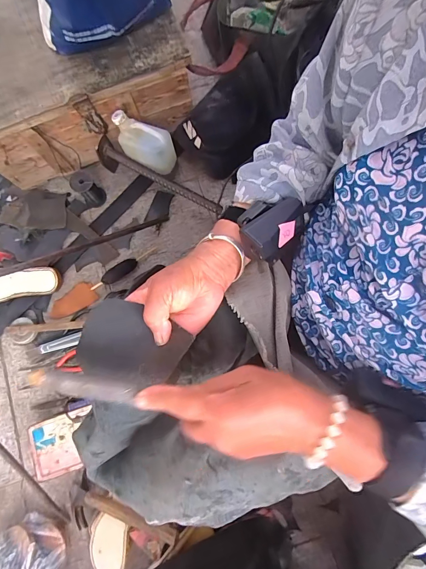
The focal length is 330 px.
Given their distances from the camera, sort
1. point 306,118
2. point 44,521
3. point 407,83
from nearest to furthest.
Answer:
point 407,83, point 306,118, point 44,521

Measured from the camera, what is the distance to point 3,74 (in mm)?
635

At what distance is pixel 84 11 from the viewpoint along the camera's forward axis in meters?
0.545

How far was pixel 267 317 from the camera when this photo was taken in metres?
0.348

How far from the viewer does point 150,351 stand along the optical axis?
325 mm

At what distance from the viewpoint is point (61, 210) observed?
80.4 centimetres

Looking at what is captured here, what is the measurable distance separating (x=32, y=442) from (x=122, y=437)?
45.4cm

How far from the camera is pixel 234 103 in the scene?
0.745m

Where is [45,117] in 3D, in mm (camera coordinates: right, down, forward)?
(-330, -329, 645)

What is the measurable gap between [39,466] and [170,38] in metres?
0.902

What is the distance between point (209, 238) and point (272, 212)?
6.8 cm

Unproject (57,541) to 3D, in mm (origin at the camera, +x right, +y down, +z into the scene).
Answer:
(-311, 513, 654)

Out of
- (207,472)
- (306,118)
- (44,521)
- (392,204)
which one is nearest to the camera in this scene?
(392,204)

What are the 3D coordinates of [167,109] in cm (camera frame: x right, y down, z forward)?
(-10.3, -39.8, 74.7)

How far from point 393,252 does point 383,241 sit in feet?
0.038

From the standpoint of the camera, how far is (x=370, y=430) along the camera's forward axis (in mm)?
250

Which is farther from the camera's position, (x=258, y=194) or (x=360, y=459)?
(x=258, y=194)

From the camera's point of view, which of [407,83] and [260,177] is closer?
[407,83]

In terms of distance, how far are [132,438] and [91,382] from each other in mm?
150

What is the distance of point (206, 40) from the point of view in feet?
2.771

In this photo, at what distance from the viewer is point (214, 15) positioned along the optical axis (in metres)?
0.807

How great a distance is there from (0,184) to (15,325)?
0.371 meters

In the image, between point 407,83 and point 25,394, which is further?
point 25,394
